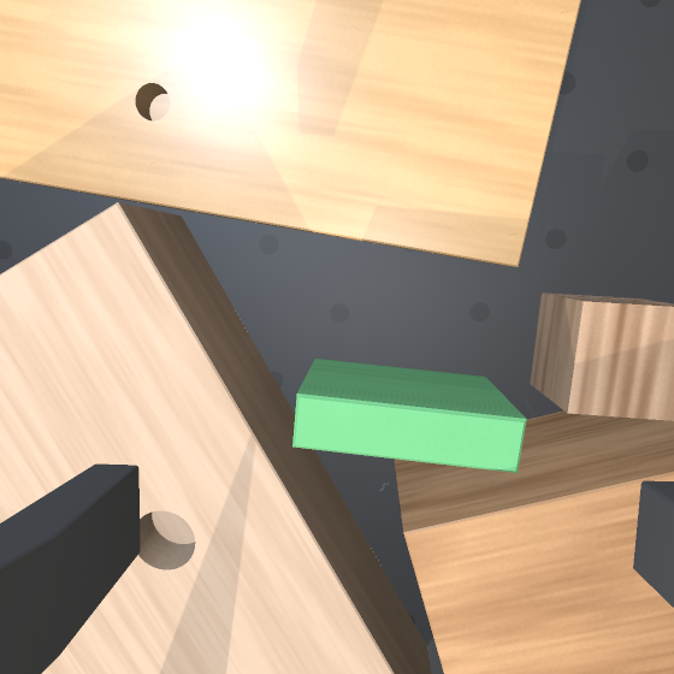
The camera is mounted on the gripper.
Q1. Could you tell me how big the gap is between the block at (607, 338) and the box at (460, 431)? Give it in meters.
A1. Approximately 0.015 metres

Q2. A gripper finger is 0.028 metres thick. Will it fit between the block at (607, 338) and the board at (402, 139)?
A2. Nope

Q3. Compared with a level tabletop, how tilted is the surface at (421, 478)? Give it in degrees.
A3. Approximately 90°

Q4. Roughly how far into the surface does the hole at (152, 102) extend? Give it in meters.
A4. Approximately 0.010 metres

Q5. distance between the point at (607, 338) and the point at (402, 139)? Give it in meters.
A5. Approximately 0.080 metres

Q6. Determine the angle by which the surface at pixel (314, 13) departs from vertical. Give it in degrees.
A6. Approximately 90°

